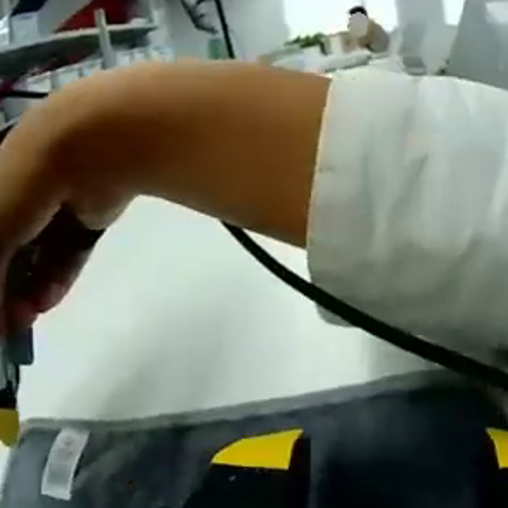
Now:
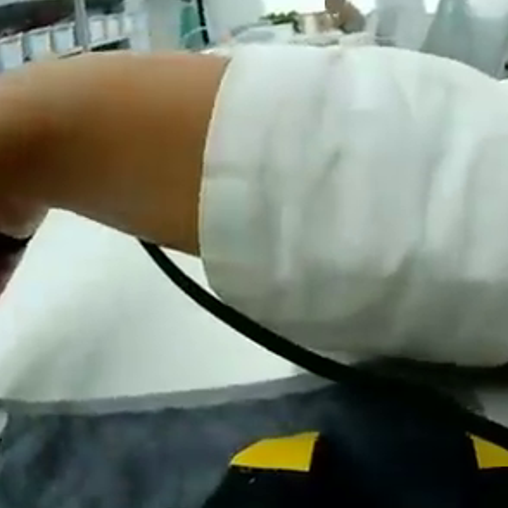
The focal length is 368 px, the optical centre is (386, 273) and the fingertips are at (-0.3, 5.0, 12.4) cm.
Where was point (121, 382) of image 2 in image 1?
[203, 395]
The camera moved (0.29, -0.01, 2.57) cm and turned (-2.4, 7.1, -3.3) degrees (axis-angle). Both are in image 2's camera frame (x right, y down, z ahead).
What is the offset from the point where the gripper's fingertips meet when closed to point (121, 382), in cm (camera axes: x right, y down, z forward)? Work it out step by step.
Match in image 1: (203, 395)
Lens distortion: too large to triangulate
Depth ≈ 13.8 cm
Right of the camera ≈ -12.8 cm
Down from the camera ≈ 5.3 cm
Offset = (right, down, depth) - fingertips = (-12.8, 5.3, 13.8) - (-0.3, 5.0, 12.4) = (-12.5, 0.3, 1.4) cm
Between the fingers? no
